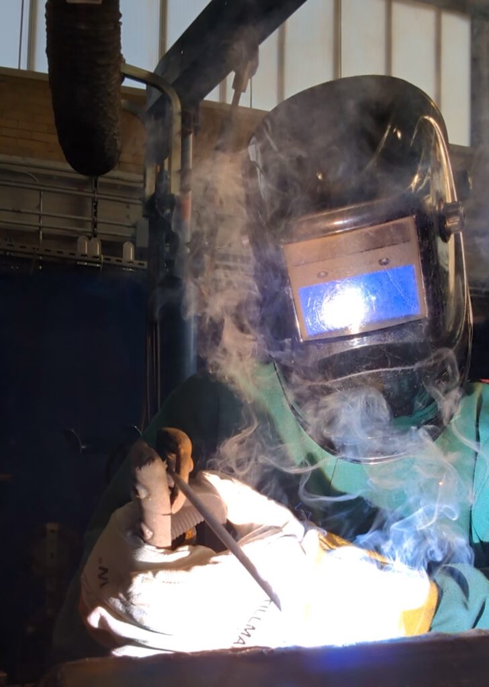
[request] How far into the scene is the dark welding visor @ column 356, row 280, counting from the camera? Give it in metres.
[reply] About 0.867 metres from the camera.
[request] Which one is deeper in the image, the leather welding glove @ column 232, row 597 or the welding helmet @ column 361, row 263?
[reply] The welding helmet is farther.
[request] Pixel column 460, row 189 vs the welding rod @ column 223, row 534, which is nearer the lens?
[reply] The nearer one is the welding rod @ column 223, row 534.
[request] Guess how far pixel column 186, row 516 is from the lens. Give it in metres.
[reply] About 0.739 metres from the camera.
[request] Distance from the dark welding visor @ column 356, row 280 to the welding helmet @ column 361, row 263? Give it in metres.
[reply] Roughly 0.015 metres.
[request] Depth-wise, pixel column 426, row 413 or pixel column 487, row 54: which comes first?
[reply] Going with pixel column 426, row 413.
